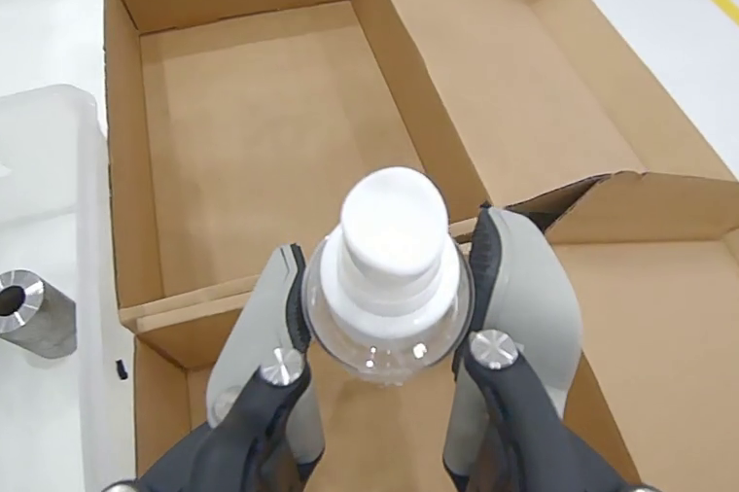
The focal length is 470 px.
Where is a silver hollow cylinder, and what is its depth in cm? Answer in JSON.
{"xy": [19, 307], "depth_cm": 26.1}
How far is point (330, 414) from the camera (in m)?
0.28
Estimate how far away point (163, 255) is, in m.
0.32
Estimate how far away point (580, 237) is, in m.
0.28
